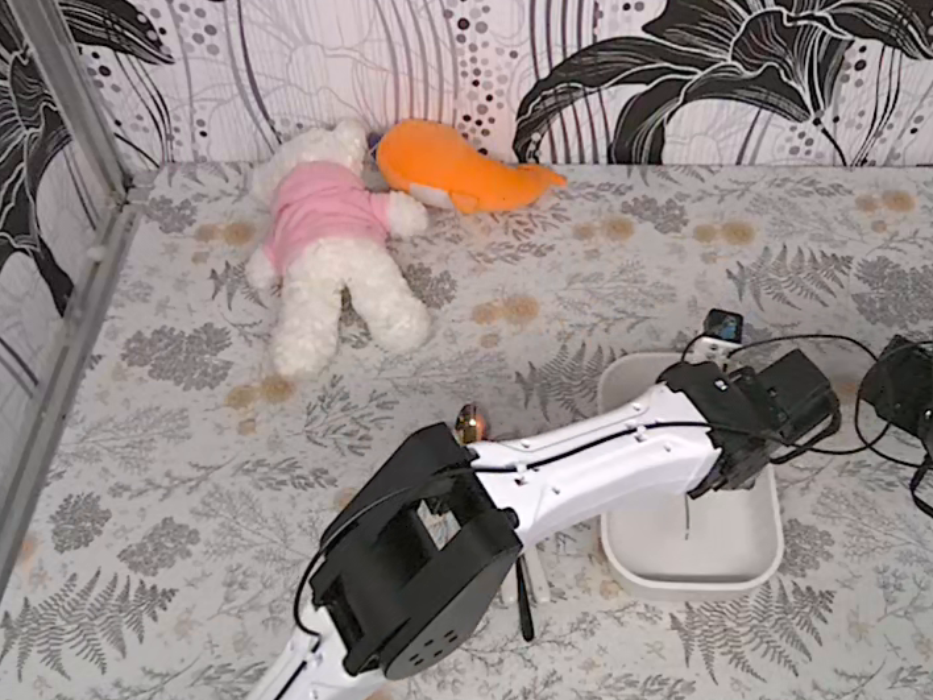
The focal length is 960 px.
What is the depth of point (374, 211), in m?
1.10
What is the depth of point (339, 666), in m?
0.57
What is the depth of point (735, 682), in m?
0.84
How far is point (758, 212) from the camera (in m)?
1.20
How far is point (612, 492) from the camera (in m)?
0.60
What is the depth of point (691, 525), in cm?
88.3
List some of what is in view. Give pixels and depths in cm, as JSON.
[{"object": "white plush bear pink shirt", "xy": [327, 236], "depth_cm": 104.7}, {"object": "orange plush toy", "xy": [427, 157], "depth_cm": 116.9}]
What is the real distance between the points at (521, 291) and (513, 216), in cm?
11.6
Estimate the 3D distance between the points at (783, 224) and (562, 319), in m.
0.31
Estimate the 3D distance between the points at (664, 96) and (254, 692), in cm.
83.0
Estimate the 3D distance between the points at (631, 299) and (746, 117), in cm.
29.2
